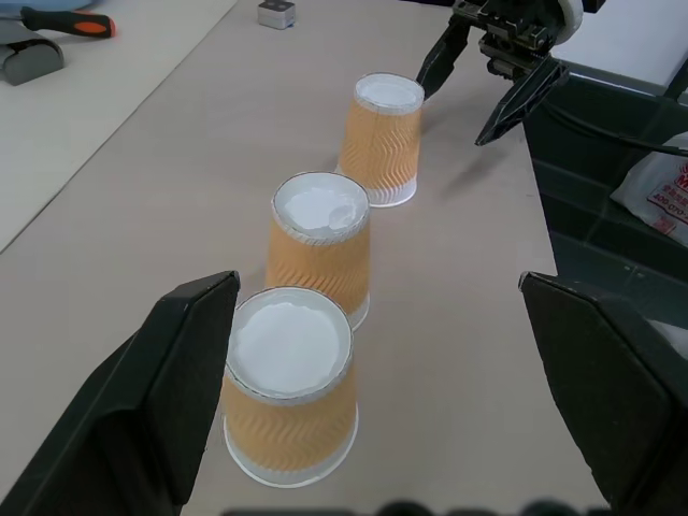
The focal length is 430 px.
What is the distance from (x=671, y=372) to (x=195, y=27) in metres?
0.651

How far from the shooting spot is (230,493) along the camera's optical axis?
0.662 feet

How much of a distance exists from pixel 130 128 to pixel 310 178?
261mm

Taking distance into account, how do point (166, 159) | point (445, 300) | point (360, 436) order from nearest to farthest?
point (360, 436) < point (445, 300) < point (166, 159)

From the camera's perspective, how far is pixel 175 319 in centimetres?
7.2

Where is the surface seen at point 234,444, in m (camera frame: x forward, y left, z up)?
(0.201, 0.053, -0.089)

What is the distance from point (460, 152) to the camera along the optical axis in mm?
417

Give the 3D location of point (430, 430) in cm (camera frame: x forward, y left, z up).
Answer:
(23.0, -4.5, -9.4)

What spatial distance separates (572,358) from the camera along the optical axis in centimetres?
8.2

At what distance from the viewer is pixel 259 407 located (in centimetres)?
16.0

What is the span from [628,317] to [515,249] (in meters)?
0.275

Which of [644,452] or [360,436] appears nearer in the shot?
[644,452]

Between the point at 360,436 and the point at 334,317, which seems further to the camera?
the point at 360,436

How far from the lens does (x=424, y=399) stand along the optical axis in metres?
0.242

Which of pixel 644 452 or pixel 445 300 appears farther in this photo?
pixel 445 300

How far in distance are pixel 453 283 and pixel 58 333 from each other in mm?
256

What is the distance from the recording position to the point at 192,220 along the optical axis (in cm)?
32.5

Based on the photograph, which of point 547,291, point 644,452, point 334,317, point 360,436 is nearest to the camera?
point 644,452

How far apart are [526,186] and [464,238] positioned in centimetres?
10.2

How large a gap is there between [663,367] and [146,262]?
0.297m

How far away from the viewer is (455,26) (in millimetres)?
362

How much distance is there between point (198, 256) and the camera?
0.301 meters

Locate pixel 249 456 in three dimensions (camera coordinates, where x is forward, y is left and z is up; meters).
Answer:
(0.193, 0.044, -0.091)
